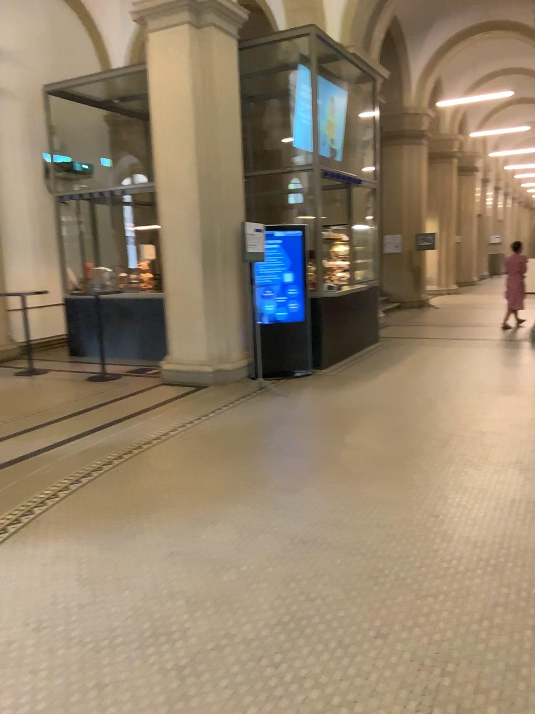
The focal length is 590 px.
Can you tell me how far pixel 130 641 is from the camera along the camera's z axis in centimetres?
233

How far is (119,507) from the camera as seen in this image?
3570 millimetres

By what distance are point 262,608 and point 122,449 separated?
7.90 feet

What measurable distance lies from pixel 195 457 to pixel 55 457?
1.05 m

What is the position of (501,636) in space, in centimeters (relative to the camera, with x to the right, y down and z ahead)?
(89, 108, 228)

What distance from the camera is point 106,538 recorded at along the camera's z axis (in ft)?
10.5

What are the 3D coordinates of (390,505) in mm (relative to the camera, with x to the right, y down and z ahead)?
(713, 879, 3484)

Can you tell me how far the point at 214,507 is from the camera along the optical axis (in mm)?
3531

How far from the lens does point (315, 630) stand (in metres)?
2.35

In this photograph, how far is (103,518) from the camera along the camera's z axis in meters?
3.43

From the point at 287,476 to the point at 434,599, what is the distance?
1.58 meters

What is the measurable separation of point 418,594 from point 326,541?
0.62 metres

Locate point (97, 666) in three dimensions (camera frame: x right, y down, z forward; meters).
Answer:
(-0.63, 1.15, 2.19)

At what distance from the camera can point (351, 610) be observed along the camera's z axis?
2473mm

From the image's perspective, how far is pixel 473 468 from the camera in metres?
3.95

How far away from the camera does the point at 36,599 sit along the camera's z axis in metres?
2.64
